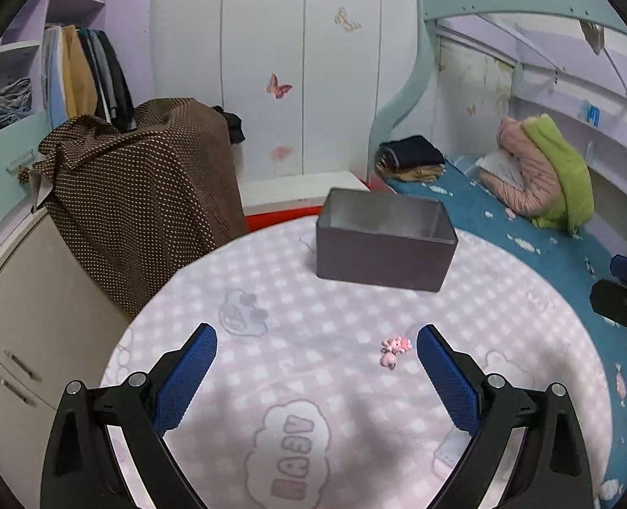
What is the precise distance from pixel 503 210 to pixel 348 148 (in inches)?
34.96

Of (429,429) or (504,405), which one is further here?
(429,429)

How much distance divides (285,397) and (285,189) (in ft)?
3.666

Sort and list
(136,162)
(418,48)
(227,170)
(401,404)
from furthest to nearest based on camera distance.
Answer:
(418,48)
(227,170)
(136,162)
(401,404)

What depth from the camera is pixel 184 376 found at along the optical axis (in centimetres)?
7.8

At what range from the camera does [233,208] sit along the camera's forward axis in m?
0.903

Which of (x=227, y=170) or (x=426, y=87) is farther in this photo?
(x=426, y=87)

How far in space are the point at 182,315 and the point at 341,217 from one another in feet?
0.751

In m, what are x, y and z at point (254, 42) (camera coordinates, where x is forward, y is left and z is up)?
(0.878, 0.282, 0.998)

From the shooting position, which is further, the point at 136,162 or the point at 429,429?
the point at 136,162

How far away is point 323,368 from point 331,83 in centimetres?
130.2

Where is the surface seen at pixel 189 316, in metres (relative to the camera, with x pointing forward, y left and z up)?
(0.243, 0.131, -0.065)

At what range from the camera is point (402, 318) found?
23.7 centimetres

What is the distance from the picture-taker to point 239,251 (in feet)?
1.069

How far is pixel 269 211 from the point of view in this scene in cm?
111.4

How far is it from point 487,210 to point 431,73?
84.7 cm

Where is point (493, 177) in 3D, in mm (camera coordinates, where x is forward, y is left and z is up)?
(1091, -963, 416)

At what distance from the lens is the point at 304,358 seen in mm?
208

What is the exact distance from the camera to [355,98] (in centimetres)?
115.3

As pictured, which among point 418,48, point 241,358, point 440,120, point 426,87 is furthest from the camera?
point 440,120

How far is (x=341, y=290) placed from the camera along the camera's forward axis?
27.0 cm

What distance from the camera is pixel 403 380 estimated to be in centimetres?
18.6

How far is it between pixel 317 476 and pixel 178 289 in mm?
243
